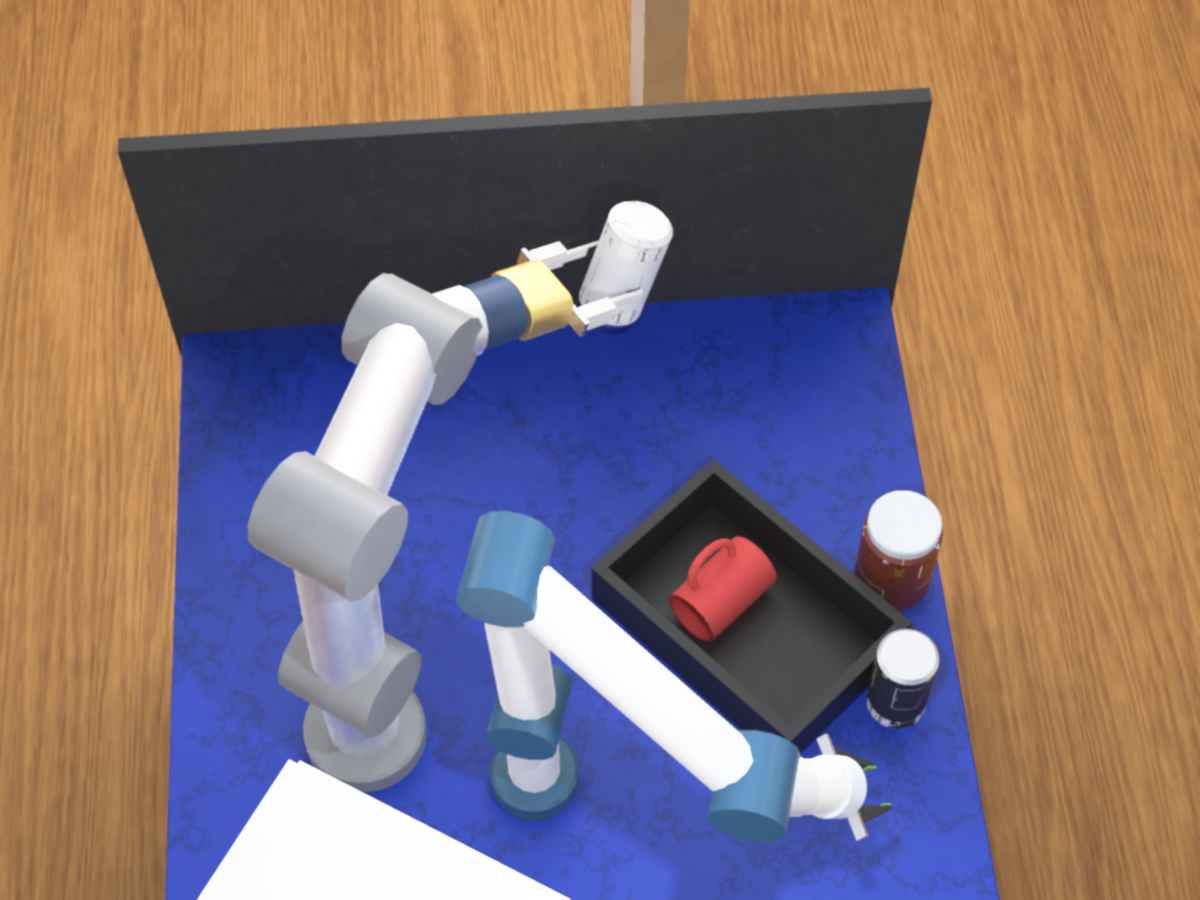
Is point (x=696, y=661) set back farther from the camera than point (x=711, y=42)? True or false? False.
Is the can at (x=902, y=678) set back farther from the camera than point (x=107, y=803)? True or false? False.
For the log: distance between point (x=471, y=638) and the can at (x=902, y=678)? Around 50 centimeters.
